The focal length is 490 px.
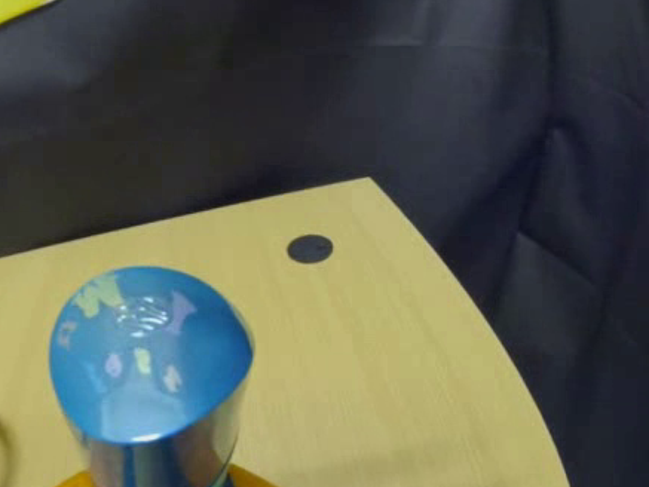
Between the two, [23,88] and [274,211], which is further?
[274,211]

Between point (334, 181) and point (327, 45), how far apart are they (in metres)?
0.243

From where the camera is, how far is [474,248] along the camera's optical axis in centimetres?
96.7

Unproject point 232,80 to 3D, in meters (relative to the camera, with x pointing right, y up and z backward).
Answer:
(-0.112, 0.257, -0.639)

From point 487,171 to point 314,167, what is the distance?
33.7 cm

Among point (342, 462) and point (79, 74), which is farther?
point (79, 74)

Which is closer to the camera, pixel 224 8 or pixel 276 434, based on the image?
pixel 276 434

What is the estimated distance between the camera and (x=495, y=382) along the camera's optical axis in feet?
1.424

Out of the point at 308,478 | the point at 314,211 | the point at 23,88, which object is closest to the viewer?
the point at 308,478

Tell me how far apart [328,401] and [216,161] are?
0.437 metres

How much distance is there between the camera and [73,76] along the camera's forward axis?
1.833 feet

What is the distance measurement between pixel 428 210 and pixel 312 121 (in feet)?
0.953

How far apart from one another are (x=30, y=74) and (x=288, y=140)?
1.258ft

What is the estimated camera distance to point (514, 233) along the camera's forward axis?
0.982 m

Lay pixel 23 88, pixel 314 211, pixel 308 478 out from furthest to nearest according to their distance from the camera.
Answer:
pixel 314 211, pixel 23 88, pixel 308 478

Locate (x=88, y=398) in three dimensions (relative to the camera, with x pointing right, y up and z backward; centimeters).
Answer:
(-3.4, -2.7, -6.4)

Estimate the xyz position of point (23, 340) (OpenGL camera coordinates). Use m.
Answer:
(-0.356, -0.130, -0.493)

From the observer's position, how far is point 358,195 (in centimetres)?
74.8

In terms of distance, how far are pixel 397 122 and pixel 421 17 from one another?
19.6 centimetres

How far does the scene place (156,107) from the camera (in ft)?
2.050

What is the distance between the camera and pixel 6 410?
39.9cm

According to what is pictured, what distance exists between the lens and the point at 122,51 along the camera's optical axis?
565 mm

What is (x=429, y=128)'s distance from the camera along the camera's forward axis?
0.776 metres
